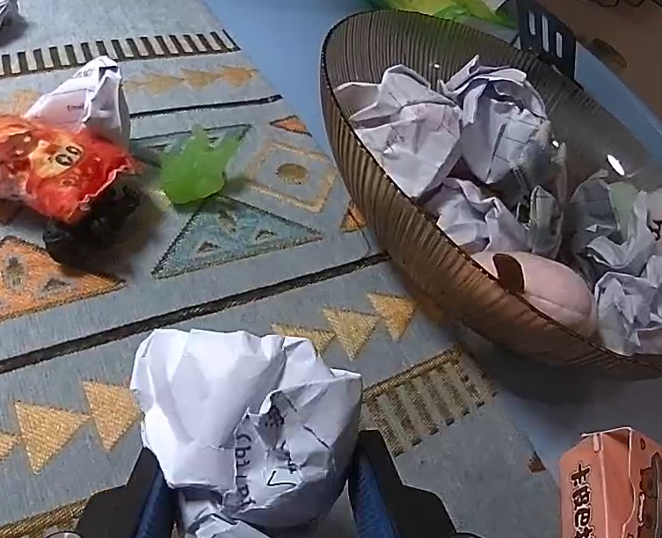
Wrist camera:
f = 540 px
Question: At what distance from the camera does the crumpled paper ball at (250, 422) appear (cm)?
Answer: 9.6 centimetres.

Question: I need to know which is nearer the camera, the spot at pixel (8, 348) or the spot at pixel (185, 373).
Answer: The spot at pixel (185, 373).

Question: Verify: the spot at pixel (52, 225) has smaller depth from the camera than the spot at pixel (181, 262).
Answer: Yes.

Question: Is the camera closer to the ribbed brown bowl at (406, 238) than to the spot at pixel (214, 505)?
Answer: No.

